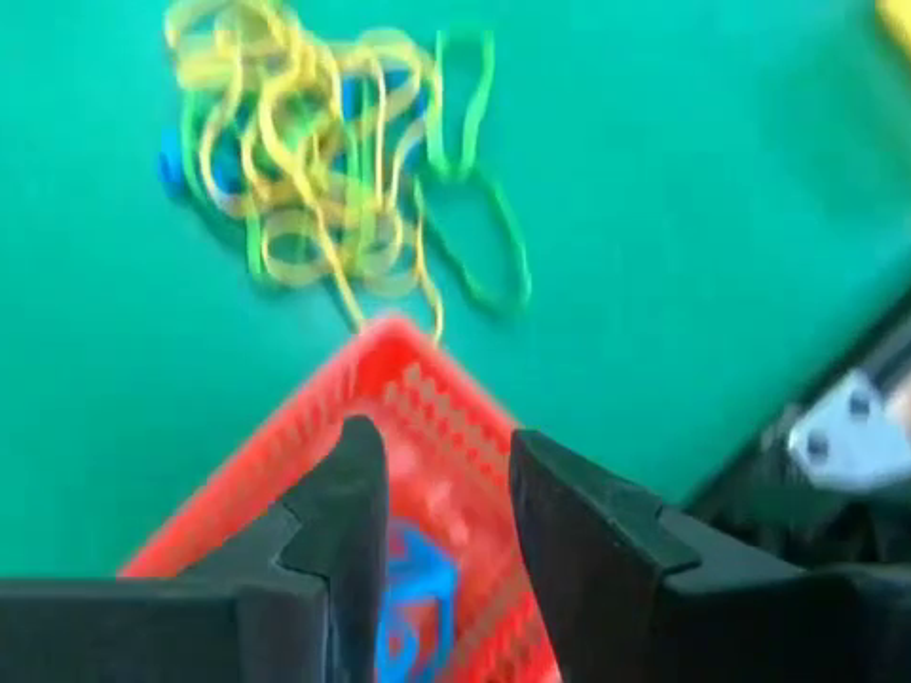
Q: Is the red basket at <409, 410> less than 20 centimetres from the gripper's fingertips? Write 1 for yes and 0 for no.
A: 1
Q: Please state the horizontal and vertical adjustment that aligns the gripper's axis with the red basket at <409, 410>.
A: 0.6 centimetres left, then 4.7 centimetres down
